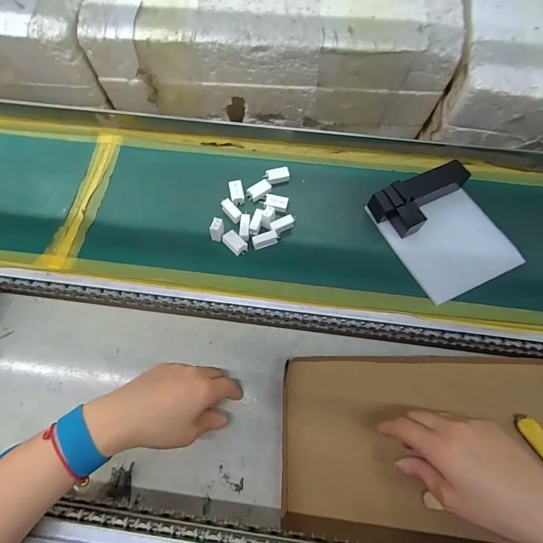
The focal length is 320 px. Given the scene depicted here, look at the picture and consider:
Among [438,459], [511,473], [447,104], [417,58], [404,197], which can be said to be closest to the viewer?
[511,473]

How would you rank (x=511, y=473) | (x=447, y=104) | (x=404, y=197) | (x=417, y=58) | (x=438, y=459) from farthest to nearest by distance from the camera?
1. (x=447, y=104)
2. (x=417, y=58)
3. (x=404, y=197)
4. (x=438, y=459)
5. (x=511, y=473)

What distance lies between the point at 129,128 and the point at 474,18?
0.44 metres

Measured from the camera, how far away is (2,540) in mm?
234

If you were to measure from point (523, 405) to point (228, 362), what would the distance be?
40.4cm

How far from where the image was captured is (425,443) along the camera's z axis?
287 millimetres

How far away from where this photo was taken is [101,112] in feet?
1.22

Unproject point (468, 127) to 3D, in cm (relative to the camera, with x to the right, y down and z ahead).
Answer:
(24.7, -18.2, 40.4)

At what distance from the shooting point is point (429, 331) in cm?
32.6

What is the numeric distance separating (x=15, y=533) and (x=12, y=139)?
40.0 cm

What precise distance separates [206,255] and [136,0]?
331 mm

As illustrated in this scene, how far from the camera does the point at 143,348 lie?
41.5cm

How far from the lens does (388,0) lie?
0.38m

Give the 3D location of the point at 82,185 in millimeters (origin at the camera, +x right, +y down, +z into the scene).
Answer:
(-219, -100, 365)

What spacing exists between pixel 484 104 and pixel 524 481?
0.37 metres

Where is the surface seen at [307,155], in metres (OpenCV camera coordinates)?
(0.043, -0.141, 0.387)

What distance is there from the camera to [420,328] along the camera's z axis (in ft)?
1.07

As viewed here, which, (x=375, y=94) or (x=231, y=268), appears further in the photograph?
(x=375, y=94)

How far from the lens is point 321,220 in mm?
361

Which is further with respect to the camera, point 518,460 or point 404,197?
point 404,197

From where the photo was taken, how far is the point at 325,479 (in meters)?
0.36

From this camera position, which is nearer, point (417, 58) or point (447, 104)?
point (417, 58)

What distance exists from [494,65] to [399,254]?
0.24 m
